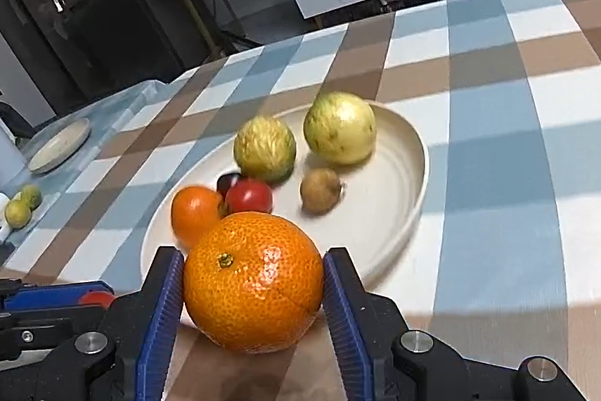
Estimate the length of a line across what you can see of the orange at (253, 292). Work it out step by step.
Real size ≈ 4.0 cm
Endpoints: (253, 212), (253, 352)
Size in the image = 352 - 212 = 140 px
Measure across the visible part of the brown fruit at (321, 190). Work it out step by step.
Real size ≈ 2.8 cm
Endpoints: (321, 168), (321, 214)
Size in the image = 214 - 168 = 46 px
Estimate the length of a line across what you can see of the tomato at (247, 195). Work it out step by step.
Real size ≈ 3.1 cm
Endpoints: (225, 195), (272, 195)
Size in the image = 272 - 225 = 47 px
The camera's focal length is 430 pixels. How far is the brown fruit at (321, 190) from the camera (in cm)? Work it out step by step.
Distance = focal length * real size / size in the image = 430 * 2.8 / 46 = 26.2 cm
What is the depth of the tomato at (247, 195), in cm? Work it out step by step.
Distance = focal length * real size / size in the image = 430 * 3.1 / 47 = 28.4 cm
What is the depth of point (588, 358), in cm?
12.0
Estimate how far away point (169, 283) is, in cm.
10.1
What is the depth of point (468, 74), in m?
0.32
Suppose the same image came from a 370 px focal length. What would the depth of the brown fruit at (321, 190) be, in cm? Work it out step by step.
Distance = focal length * real size / size in the image = 370 * 2.8 / 46 = 22.5 cm
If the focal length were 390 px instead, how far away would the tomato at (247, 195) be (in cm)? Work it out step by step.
Distance = focal length * real size / size in the image = 390 * 3.1 / 47 = 25.7 cm
